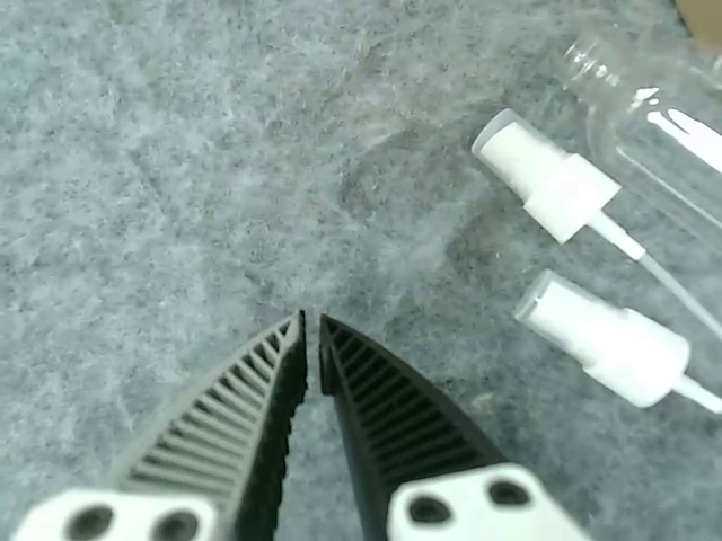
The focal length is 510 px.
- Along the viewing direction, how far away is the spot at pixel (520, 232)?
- approximately 14.8cm
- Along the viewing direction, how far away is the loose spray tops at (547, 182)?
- approximately 13.7cm
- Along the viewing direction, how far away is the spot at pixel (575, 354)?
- approximately 13.3cm
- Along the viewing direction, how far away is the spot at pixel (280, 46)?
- approximately 16.2cm
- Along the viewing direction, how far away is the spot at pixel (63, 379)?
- approximately 14.3cm
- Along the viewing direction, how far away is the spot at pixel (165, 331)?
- approximately 14.5cm
